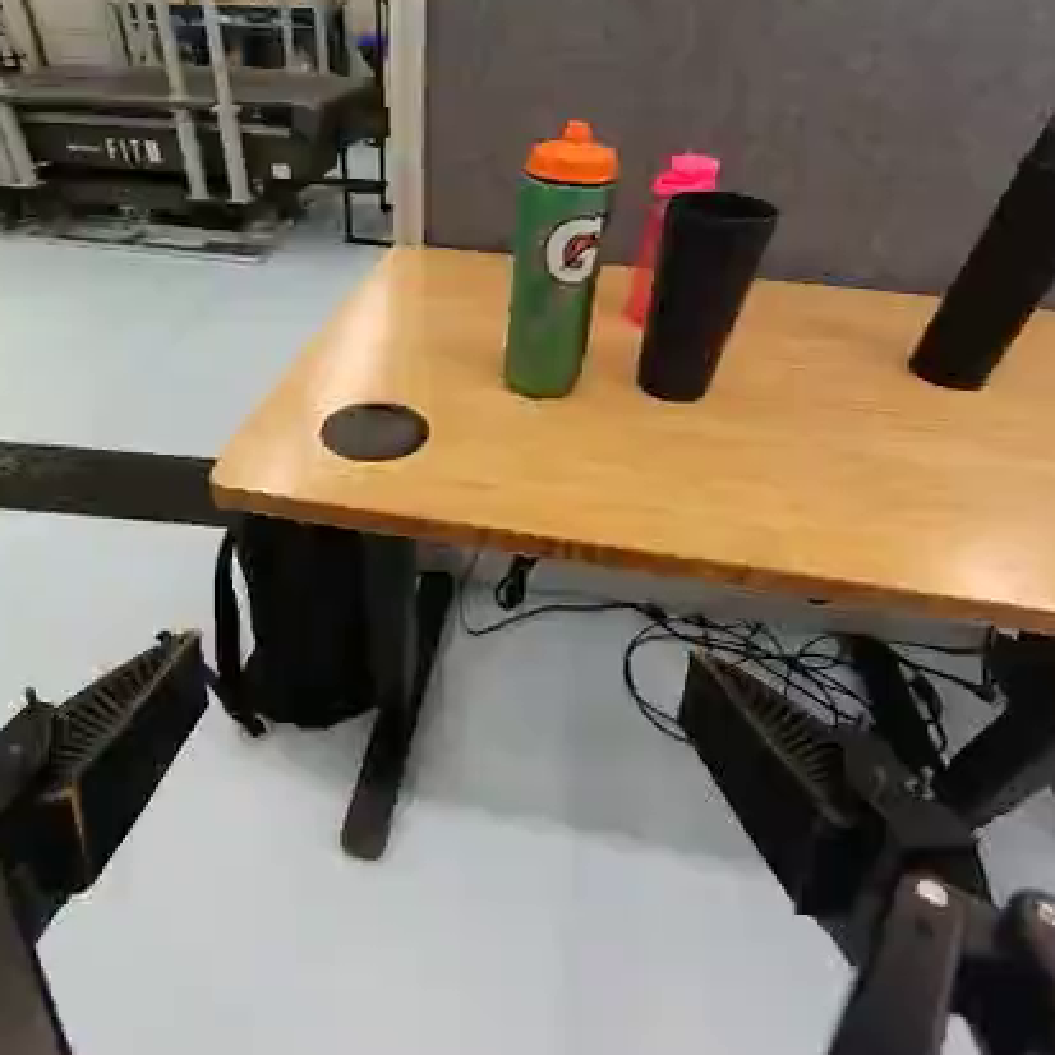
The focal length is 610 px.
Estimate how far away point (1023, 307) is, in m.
0.565
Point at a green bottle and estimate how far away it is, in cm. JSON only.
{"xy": [560, 277], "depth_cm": 50.5}
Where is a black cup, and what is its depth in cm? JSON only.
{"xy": [701, 300], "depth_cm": 52.1}
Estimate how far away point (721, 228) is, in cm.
48.0
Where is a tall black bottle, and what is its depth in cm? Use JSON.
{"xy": [1025, 254], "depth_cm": 54.1}
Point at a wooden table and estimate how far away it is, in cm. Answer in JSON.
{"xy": [828, 458], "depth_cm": 52.1}
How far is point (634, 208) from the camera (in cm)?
84.9
